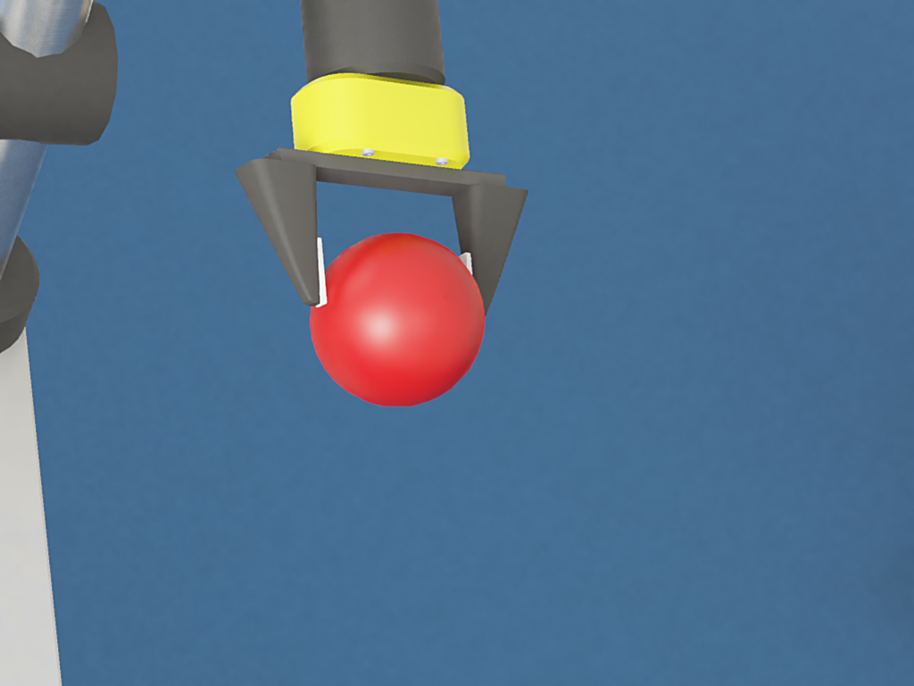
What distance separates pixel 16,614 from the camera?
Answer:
Its depth is about 144 centimetres.
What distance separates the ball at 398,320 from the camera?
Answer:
Its depth is about 108 centimetres.
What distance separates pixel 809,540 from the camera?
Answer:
Its depth is about 289 centimetres.
